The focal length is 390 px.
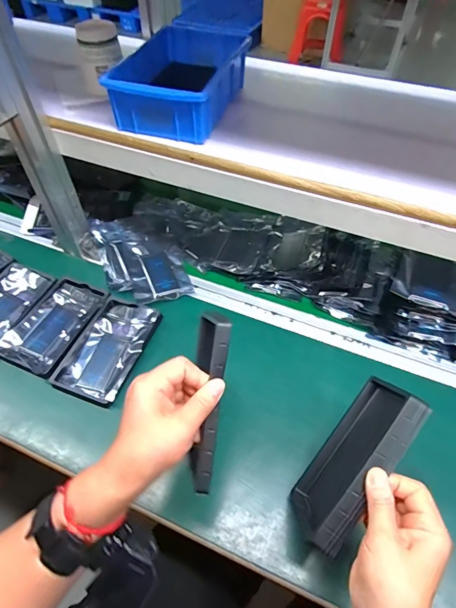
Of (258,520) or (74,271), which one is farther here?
(74,271)

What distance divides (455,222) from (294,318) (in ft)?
0.871

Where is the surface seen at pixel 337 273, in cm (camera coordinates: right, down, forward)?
(16.4, -4.6, 57.9)

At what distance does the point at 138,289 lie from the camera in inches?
24.21

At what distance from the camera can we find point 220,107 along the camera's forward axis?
499mm

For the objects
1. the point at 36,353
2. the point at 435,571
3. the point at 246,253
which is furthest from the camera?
the point at 246,253

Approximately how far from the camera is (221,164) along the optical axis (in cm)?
46.8

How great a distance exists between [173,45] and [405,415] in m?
0.568

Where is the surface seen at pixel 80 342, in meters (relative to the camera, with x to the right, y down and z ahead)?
(-0.212, 0.056, 0.558)

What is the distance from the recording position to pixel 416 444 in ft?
1.744

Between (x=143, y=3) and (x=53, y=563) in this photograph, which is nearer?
(x=53, y=563)

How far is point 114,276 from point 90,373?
0.565 ft

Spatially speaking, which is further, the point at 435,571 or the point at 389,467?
the point at 389,467

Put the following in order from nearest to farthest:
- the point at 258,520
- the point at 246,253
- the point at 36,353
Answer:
the point at 258,520
the point at 36,353
the point at 246,253

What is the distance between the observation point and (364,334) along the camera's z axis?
1.896 ft

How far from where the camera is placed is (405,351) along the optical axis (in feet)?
1.833

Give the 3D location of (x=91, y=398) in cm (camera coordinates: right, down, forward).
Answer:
(-18.0, 12.4, 50.8)

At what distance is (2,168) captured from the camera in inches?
28.70

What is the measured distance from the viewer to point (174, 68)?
0.528 m

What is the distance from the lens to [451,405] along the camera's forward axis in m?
0.521

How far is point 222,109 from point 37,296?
0.391 meters

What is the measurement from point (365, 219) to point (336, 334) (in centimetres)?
18.2

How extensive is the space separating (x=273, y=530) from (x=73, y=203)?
21.25 inches
